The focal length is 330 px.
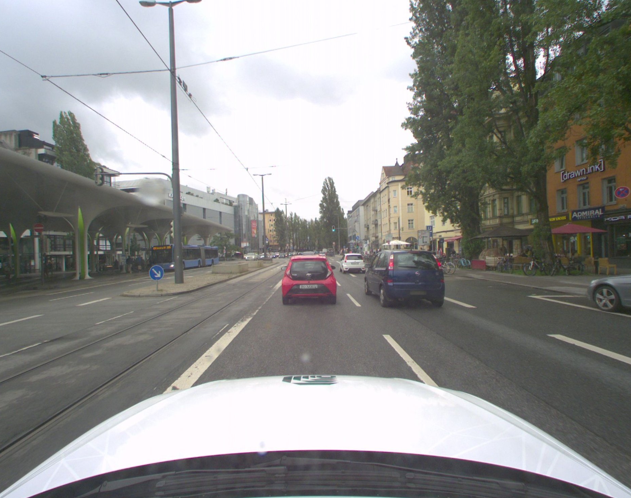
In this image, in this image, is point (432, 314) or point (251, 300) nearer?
point (432, 314)

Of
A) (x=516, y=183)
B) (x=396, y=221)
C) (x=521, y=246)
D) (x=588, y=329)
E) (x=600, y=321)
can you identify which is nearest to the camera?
(x=588, y=329)

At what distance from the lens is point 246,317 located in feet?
25.1

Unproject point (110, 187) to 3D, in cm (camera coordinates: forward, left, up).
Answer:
(2225, 1423, 418)

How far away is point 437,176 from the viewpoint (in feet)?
88.4

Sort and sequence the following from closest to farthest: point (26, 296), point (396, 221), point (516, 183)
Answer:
point (26, 296) < point (516, 183) < point (396, 221)

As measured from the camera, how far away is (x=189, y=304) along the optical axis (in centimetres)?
993

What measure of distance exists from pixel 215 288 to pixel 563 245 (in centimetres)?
2838

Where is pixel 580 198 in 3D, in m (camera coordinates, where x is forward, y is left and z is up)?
(25.45, -19.90, 3.73)

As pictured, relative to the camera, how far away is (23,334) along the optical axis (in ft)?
20.8

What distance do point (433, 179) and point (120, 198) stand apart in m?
23.9

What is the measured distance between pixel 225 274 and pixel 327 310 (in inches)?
603

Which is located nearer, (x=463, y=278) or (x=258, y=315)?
(x=258, y=315)

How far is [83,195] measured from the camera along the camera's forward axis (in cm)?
2380

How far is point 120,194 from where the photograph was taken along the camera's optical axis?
77.7ft

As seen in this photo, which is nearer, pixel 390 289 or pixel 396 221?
pixel 390 289

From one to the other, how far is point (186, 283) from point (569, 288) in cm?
1621

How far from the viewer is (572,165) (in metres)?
26.0

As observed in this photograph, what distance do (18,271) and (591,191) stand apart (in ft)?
176

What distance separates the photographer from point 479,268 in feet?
78.5

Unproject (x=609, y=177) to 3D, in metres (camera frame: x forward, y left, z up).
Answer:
(23.18, -20.08, 4.82)

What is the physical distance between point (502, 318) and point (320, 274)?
4.46 meters

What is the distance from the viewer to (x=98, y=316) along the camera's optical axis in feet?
26.7
